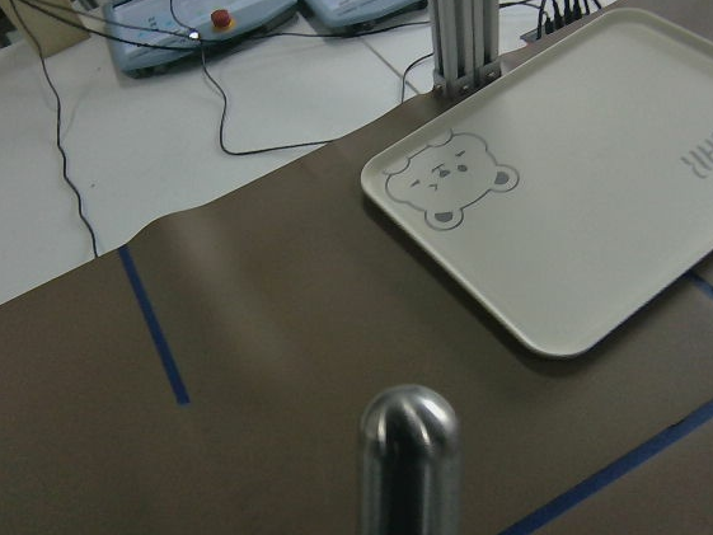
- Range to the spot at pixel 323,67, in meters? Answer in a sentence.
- The spot at pixel 323,67 lies at roughly 0.853 m from the camera.
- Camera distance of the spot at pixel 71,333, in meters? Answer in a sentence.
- From the lens, the spot at pixel 71,333 is about 0.527 m away.
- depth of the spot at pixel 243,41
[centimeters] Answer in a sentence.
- Seen from the camera, the spot at pixel 243,41 lies at a depth of 92.0 cm.
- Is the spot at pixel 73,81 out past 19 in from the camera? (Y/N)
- Y
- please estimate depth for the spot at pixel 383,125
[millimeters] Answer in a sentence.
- The spot at pixel 383,125 sits 613 mm from the camera.
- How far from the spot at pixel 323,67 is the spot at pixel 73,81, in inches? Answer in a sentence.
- The estimated distance from the spot at pixel 323,67 to the spot at pixel 73,81 is 16.0 in.
